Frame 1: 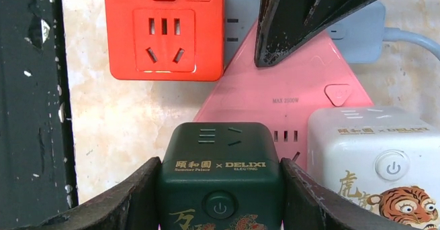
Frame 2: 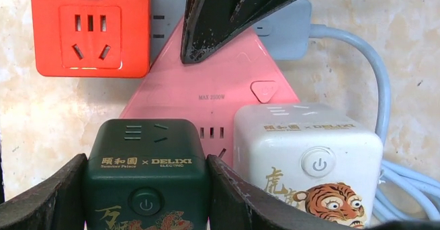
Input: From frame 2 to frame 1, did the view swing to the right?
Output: no
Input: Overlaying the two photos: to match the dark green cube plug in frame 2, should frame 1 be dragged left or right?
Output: left
